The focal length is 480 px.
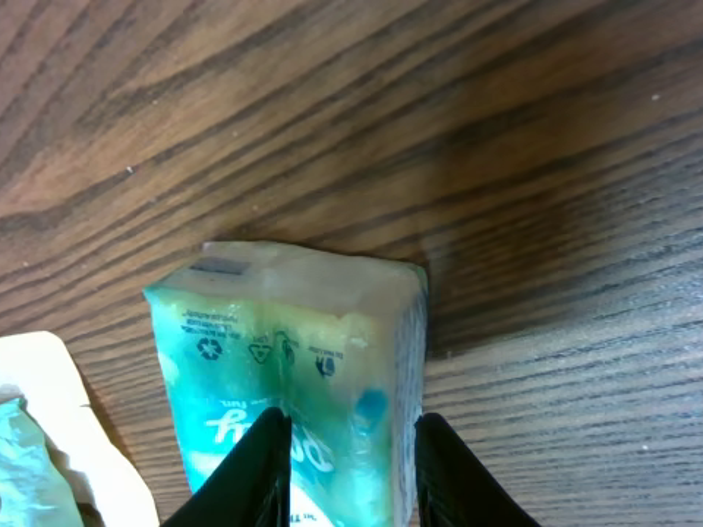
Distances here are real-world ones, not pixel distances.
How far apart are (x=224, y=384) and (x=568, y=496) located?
8.6 centimetres

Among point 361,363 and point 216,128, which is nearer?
point 361,363

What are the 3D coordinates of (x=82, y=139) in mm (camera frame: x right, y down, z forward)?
(-64, -29, 114)

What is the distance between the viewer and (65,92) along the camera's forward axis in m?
0.110

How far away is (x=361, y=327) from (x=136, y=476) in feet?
0.464

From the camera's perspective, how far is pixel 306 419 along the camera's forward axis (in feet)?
0.285

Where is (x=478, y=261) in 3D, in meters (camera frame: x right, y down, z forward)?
(0.025, 0.000, 0.093)

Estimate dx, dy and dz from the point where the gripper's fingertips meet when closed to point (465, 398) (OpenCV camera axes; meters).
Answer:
(0.023, -0.003, 0.014)

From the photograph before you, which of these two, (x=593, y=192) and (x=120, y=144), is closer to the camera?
(x=593, y=192)

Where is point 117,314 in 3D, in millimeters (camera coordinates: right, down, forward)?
(-67, 15, 138)

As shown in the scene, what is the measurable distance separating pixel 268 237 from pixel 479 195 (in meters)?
0.048

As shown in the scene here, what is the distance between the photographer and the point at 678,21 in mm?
67

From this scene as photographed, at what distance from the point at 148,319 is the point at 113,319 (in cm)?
1.4

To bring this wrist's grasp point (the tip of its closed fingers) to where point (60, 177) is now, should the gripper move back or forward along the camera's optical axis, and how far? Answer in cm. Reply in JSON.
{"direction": "forward", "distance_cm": 2.7}

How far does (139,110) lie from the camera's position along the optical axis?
0.105 meters

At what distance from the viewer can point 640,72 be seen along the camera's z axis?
0.232 feet

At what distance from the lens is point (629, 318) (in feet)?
0.288

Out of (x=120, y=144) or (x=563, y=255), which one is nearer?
(x=563, y=255)

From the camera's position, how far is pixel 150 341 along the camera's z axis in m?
0.139

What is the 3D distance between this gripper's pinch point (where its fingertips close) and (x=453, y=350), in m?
0.027

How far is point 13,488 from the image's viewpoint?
0.510ft

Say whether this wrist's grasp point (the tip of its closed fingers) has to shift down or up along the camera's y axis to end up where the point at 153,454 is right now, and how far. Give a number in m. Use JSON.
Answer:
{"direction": "down", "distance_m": 0.032}

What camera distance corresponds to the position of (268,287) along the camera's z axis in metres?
0.090

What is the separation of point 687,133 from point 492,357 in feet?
0.181
